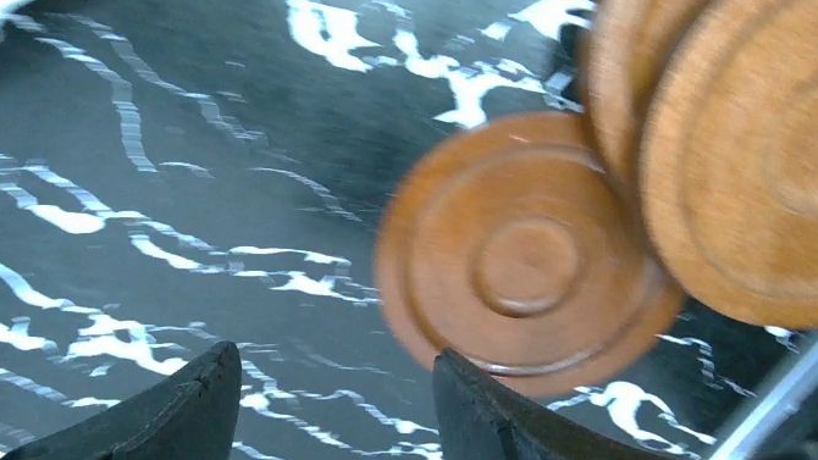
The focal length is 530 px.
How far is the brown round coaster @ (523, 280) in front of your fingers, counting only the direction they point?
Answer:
Approx. 45 mm.
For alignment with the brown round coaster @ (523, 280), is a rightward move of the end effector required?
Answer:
Yes.
